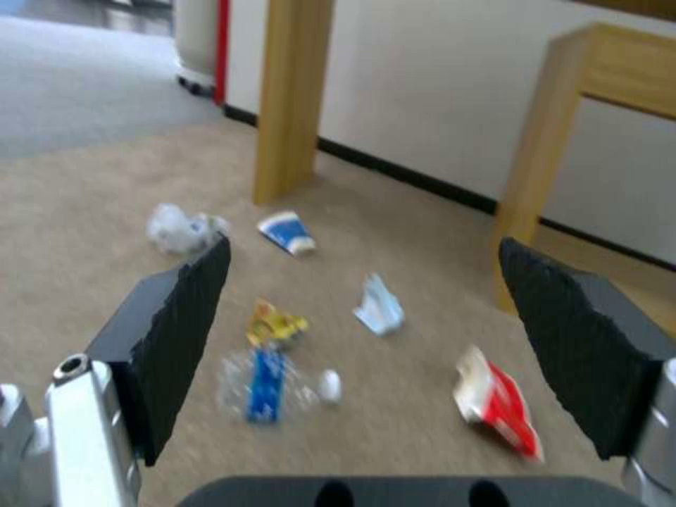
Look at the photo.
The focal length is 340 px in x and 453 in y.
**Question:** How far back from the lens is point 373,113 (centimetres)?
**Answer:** 143.1

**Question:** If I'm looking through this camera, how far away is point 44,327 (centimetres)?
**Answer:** 49.9

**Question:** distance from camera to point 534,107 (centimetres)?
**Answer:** 93.6

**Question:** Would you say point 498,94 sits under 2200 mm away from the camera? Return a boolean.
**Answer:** true

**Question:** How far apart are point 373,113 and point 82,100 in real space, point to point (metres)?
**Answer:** 1.203

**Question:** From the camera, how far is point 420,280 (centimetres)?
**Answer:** 83.5

